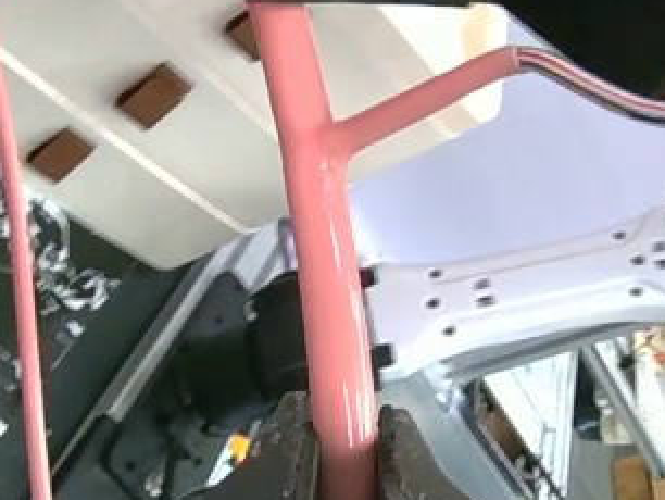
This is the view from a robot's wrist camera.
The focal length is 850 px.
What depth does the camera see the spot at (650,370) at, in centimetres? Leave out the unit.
151
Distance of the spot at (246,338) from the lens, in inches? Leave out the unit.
21
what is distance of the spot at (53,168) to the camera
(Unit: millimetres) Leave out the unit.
493
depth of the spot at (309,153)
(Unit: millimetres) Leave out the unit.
128
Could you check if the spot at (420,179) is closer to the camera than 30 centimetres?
No.
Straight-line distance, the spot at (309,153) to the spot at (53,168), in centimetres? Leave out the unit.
40
